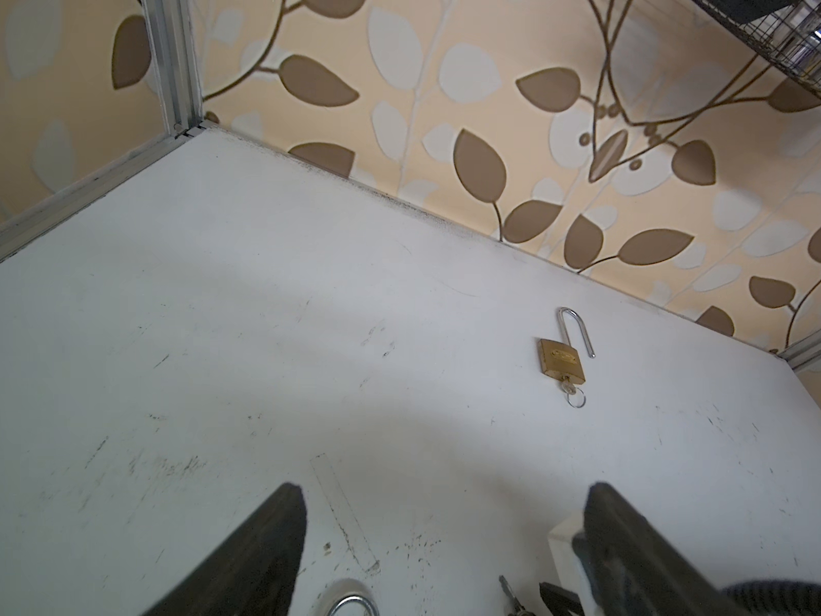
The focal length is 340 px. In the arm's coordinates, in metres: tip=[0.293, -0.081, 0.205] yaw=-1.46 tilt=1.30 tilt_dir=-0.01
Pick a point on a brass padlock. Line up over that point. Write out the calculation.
Brass padlock: at (559, 355)
Going straight down, the gripper lands at: (325, 613)
Offset right in the picture ≈ 0.222 m
Offset up in the picture ≈ 0.236 m
Picture right, in the arm's axes = (cos(yaw), sin(yaw)) = (cos(-1.46), sin(-1.46)) = (0.111, -0.994)
Picture up, in the arm's axes = (-sin(yaw), cos(yaw)) = (0.994, 0.111)
Move = offset right × picture right + offset up × picture up = 0.222 × (0.111, -0.994) + 0.236 × (0.994, 0.111) = (0.259, -0.194) m
Goal = tip + move = (0.293, -0.081) + (0.259, -0.194) = (0.552, -0.275) m
Distance to move = √(0.259² + (-0.194)²) = 0.324 m
Lined up before moving (within 0.02 m)? 0.324 ≥ 0.02, so no
